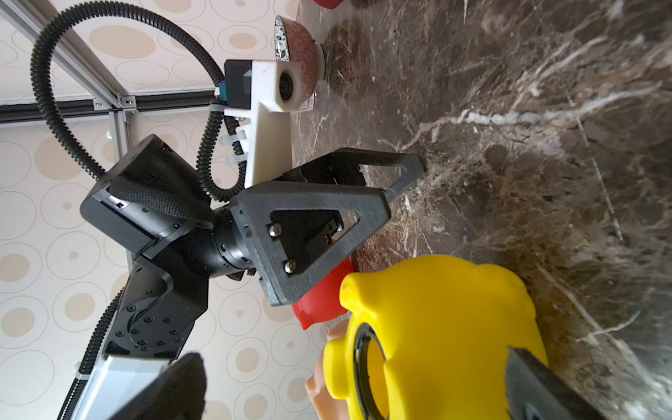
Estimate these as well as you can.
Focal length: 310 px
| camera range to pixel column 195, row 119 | 86 centimetres |
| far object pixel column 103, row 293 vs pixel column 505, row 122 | pixel column 103, row 293 |
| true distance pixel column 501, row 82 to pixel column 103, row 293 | 93 centimetres |
